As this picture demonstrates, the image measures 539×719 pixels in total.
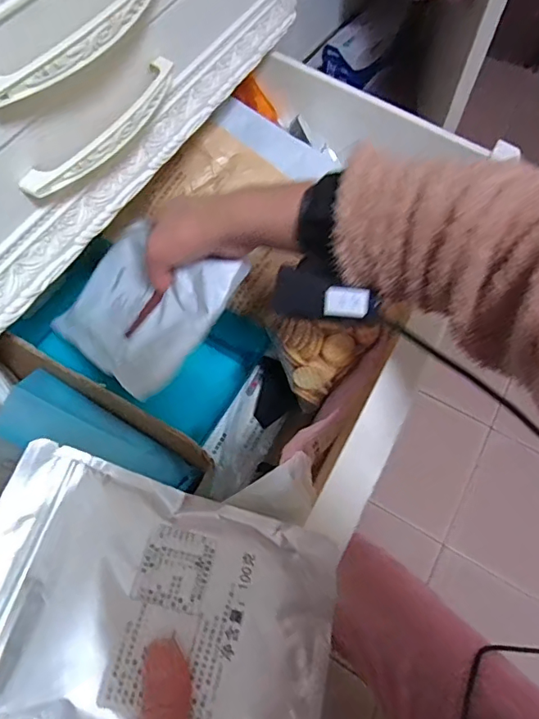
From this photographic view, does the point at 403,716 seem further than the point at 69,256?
Yes

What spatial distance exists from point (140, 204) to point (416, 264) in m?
0.356

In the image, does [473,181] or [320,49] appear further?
[320,49]

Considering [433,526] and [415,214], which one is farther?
[433,526]

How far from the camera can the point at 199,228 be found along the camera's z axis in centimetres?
34.3

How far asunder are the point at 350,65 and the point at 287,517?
148.8 cm

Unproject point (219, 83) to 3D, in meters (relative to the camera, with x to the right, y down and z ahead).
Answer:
(-0.043, -0.240, 0.438)

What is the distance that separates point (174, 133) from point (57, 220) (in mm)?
130

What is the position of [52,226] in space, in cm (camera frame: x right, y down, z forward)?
(-14.7, -9.0, 33.9)

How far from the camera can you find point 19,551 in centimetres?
24.0

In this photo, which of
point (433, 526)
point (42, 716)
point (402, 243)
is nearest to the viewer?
point (42, 716)

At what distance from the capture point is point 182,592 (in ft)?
0.788

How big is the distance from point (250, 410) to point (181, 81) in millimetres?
308

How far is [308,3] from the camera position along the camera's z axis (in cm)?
141.6

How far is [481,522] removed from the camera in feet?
3.701

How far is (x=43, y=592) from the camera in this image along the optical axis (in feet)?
0.766

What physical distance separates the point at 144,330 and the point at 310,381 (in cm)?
15.4

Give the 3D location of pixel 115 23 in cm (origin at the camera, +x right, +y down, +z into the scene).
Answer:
(-8.6, -18.7, 28.0)

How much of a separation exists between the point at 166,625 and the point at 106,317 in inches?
11.24

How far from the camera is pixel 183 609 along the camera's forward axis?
238 millimetres

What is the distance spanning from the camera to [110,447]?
15.47 inches

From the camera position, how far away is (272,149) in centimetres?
52.9

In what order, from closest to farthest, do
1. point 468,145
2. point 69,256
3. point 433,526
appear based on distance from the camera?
point 69,256 → point 468,145 → point 433,526
